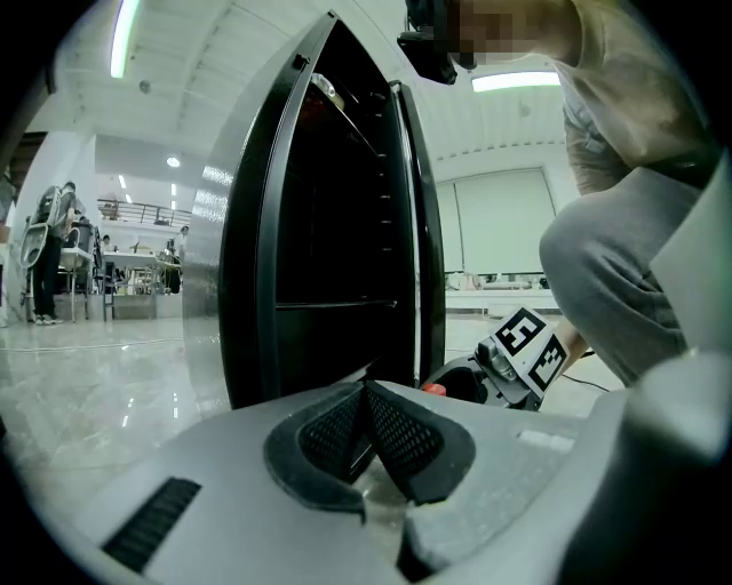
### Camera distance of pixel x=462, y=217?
about 3.00 m

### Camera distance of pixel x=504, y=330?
about 0.19 m

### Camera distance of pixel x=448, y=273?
about 3.17 m

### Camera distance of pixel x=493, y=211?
about 2.68 m

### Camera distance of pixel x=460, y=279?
about 2.84 m

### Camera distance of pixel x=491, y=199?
about 2.67 m

